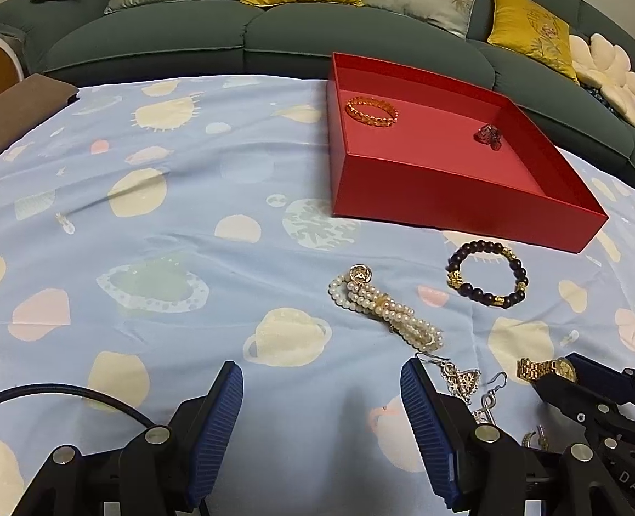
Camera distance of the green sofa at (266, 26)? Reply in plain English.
Roughly 750 mm.
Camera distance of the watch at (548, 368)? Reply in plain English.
Roughly 163 mm.
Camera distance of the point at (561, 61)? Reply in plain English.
Roughly 919 mm.
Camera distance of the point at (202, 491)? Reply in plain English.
Roughly 65 mm.
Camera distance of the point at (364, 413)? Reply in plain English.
Roughly 146 mm.
